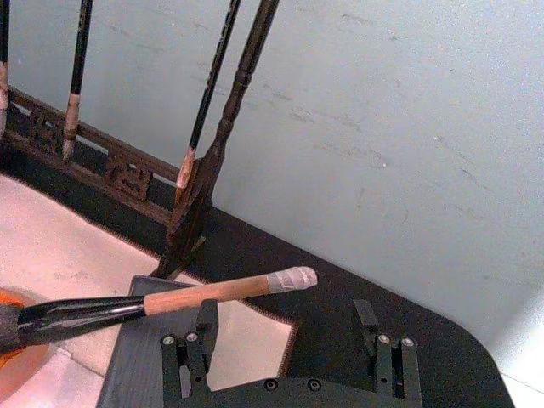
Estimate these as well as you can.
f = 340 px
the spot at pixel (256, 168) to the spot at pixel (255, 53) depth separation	20.9 centimetres
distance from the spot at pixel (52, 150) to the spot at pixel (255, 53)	23.0 centimetres
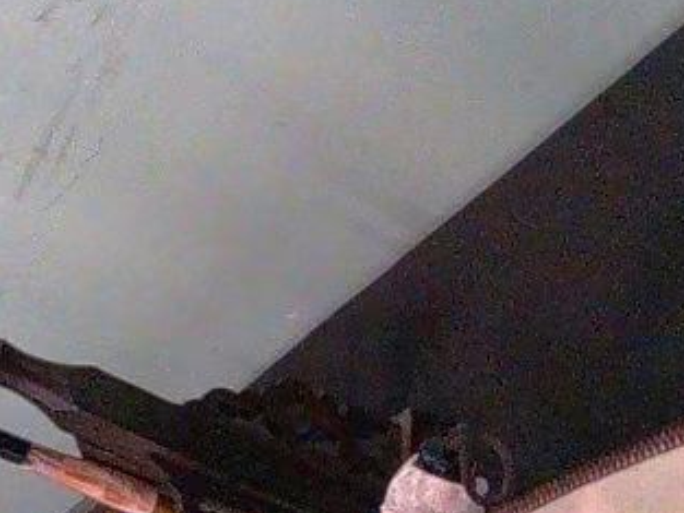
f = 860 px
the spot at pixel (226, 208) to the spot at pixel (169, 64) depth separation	5.7 centimetres
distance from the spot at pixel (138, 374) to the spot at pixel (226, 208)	15.1 centimetres
